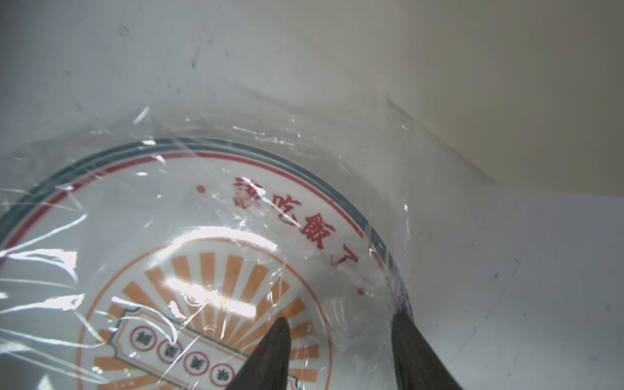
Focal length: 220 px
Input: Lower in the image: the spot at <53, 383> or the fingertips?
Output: The spot at <53, 383> is lower in the image.
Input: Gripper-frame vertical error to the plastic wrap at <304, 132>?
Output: It's 0.067 metres up.
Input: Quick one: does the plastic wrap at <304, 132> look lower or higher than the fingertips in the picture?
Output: The plastic wrap at <304, 132> is higher in the picture.
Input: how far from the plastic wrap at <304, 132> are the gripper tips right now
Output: 0.080 metres in a straight line.
